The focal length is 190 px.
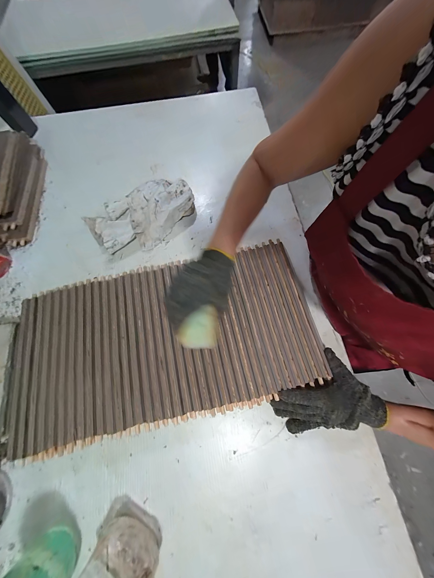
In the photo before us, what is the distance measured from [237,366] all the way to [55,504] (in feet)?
1.302

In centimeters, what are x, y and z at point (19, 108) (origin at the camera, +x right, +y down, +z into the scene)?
(-61.1, -55.9, 58.4)

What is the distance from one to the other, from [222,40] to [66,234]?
1305mm

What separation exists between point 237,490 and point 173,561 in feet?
0.455

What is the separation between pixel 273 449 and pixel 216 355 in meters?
0.204

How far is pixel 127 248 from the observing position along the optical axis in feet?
1.600

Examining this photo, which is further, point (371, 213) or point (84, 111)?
point (84, 111)

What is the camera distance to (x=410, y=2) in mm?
140

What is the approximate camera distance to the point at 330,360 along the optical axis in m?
0.351

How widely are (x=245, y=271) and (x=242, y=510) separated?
0.433m

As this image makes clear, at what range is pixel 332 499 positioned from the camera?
0.335m

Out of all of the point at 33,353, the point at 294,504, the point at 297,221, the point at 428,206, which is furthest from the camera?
the point at 297,221

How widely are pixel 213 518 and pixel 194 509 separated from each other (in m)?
0.035

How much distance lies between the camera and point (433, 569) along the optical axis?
2.768 ft

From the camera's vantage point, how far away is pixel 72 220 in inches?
20.97

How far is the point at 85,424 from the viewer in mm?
331

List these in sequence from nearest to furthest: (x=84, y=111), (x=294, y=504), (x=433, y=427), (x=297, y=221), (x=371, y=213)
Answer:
(x=371, y=213), (x=433, y=427), (x=294, y=504), (x=297, y=221), (x=84, y=111)

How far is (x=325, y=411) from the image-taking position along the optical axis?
328mm

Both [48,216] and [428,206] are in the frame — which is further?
[48,216]

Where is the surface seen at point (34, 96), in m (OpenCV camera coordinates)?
(-0.787, -0.829, 0.814)

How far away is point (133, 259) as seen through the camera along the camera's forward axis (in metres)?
0.482

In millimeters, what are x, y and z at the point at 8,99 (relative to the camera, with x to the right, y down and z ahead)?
(-612, -556, 553)

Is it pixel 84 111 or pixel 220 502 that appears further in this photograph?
pixel 84 111
